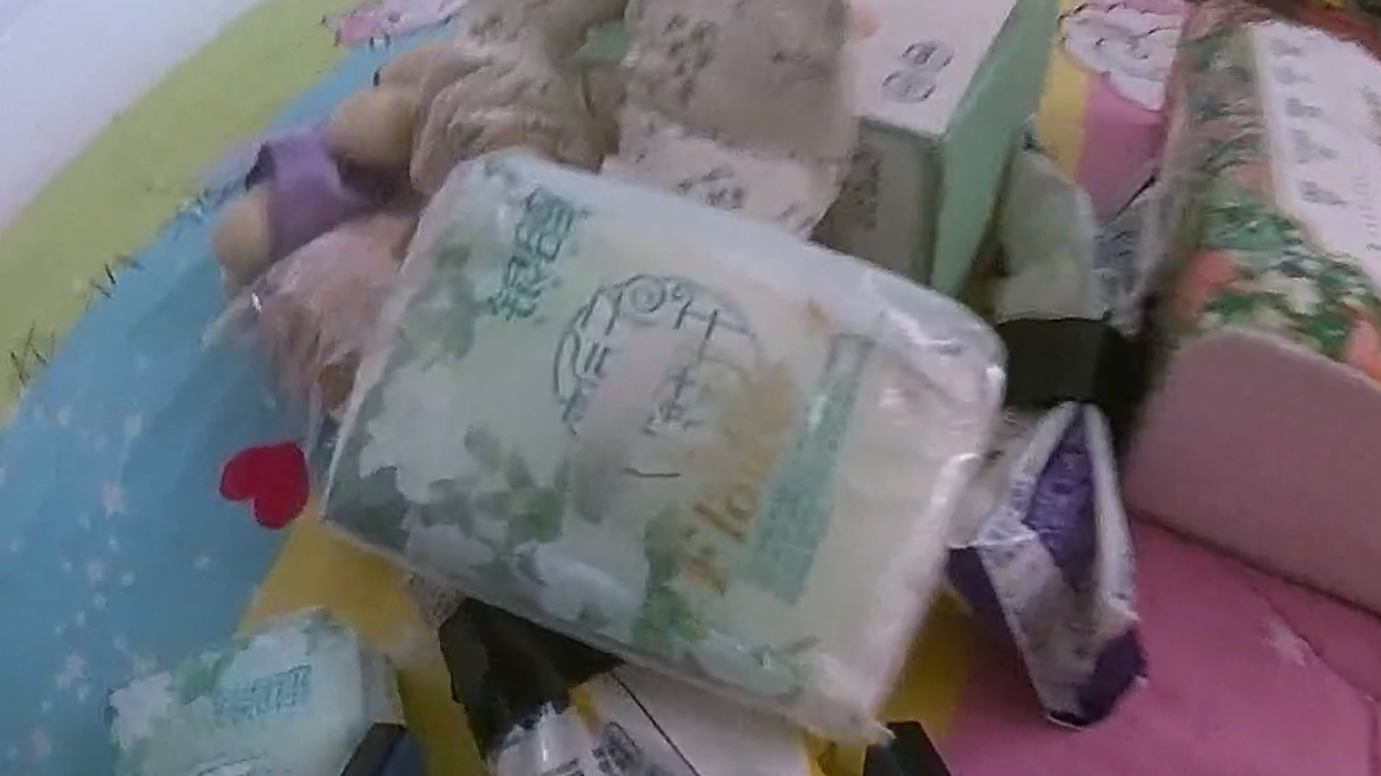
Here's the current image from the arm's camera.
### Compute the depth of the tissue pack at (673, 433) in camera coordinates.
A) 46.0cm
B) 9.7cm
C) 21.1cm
B

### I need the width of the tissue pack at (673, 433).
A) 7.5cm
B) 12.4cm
A

